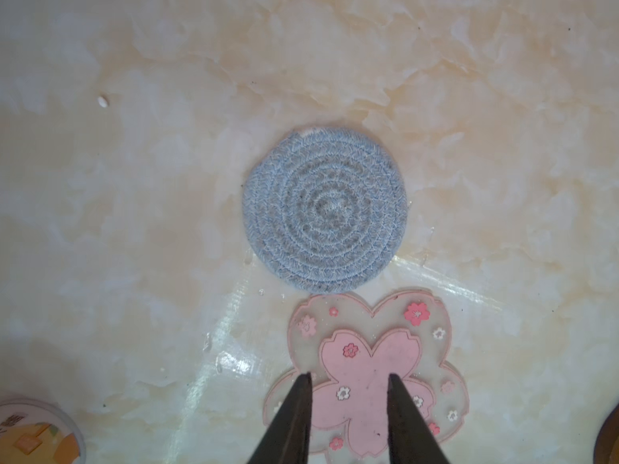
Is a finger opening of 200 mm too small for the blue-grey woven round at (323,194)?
No.
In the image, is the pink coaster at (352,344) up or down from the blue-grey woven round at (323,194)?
Down.
